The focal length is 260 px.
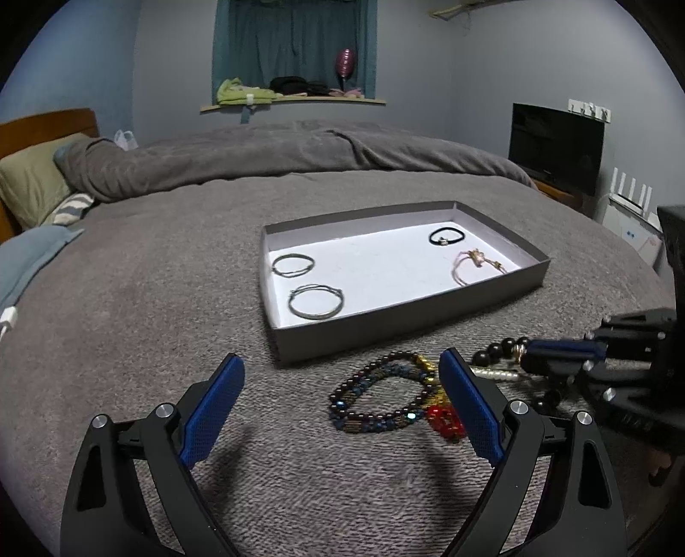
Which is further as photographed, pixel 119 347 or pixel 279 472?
pixel 119 347

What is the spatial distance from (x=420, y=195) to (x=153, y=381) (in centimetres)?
55.3

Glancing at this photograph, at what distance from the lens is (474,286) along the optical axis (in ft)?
0.640

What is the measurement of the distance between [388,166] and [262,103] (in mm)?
1685

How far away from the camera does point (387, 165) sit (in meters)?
0.732

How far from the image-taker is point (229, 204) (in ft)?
1.604

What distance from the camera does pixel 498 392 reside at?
7.6cm

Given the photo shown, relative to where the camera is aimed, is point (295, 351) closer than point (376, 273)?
Yes

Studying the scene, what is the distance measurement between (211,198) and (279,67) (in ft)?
8.208

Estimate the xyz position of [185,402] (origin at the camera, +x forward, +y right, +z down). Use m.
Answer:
(0.072, -0.054, 0.041)

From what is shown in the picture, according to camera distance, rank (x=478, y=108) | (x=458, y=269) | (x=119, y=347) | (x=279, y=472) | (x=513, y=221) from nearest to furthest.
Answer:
(x=279, y=472) → (x=119, y=347) → (x=458, y=269) → (x=513, y=221) → (x=478, y=108)

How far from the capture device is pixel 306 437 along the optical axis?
131 millimetres

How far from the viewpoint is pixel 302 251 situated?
0.322m

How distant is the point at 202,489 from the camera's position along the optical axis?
92 mm

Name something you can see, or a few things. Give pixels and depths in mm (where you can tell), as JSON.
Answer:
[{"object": "dark iridescent bead bracelet", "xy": [377, 399]}, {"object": "rumpled duvet", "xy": [300, 150], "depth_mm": 694}, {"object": "green pillow", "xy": [30, 184]}, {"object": "pink cord bracelet", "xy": [471, 266]}, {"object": "black band", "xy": [446, 237]}, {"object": "shallow grey tray", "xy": [364, 330], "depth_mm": 183}]

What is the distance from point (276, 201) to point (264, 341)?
363 millimetres

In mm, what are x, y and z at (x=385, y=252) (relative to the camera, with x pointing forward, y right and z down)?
(313, 51, -37)

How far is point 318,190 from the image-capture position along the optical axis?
54.6cm
